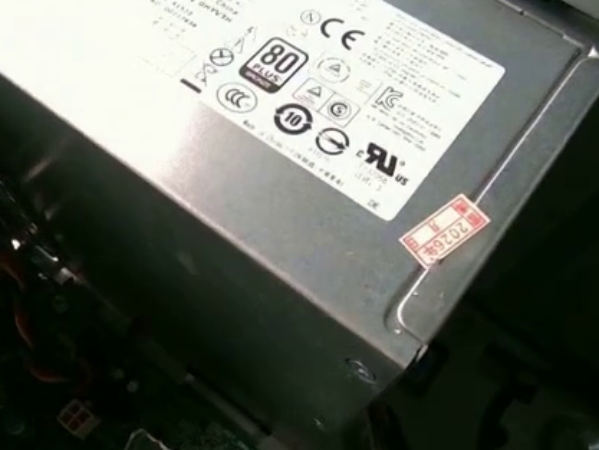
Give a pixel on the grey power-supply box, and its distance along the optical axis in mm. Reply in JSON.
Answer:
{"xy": [240, 140], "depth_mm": 101}

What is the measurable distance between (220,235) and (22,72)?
0.164 feet

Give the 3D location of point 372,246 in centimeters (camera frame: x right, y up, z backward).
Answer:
(1.2, -0.4, -9.3)

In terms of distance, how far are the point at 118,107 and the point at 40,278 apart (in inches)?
6.21

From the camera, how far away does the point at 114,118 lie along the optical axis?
0.333 ft

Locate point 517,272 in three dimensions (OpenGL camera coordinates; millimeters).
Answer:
(82, -18, -217)

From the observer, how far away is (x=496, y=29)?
117mm

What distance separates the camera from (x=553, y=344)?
234 mm

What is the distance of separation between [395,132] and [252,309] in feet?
0.14

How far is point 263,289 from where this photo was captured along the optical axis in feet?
0.32

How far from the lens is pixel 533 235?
199 millimetres

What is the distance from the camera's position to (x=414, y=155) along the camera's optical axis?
0.334 feet

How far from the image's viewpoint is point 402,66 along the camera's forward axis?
0.364ft

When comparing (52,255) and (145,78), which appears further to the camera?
(52,255)

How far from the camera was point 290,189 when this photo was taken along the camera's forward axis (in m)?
0.10

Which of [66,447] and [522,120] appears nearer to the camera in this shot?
[522,120]

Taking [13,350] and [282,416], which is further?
[13,350]

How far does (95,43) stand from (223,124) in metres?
0.03
